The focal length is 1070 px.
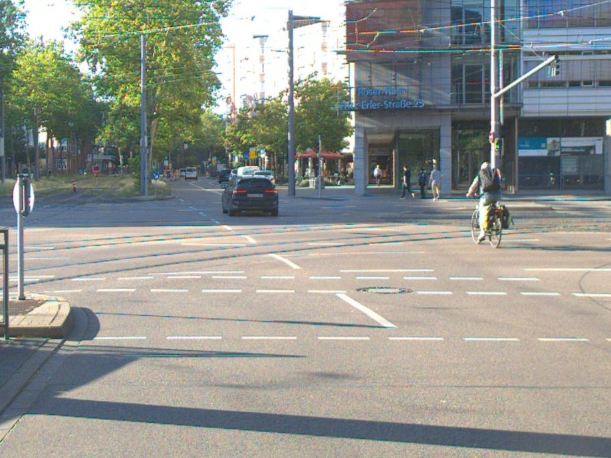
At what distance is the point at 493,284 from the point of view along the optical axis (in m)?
15.0

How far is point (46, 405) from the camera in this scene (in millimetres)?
7253

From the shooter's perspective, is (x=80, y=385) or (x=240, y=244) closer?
(x=80, y=385)

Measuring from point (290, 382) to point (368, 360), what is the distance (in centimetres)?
107

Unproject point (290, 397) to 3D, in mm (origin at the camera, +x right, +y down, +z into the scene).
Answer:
(-109, 1109, 7498)

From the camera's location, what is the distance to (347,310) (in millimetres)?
12172

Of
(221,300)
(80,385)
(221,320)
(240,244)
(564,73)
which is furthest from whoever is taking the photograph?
(564,73)

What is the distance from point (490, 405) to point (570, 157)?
57630 mm

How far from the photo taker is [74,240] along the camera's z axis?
24825mm

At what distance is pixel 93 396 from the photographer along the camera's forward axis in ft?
24.6

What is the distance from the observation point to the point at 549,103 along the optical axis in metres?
60.8

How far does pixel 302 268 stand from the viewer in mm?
17117

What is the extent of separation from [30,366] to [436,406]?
3.33 m

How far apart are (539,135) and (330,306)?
52.7 meters

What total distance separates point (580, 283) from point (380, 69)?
49.8m

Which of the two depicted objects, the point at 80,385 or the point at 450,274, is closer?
the point at 80,385

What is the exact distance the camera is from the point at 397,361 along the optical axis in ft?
29.2

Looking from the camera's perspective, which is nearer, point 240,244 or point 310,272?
point 310,272

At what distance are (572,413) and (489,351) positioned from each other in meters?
2.50

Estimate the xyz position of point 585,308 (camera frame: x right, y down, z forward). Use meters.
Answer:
(3.25, 0.87, 12.73)

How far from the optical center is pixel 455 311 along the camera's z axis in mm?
12149

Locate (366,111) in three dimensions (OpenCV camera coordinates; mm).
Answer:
(3692, -6770, 64686)

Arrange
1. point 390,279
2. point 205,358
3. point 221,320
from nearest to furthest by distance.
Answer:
point 205,358, point 221,320, point 390,279
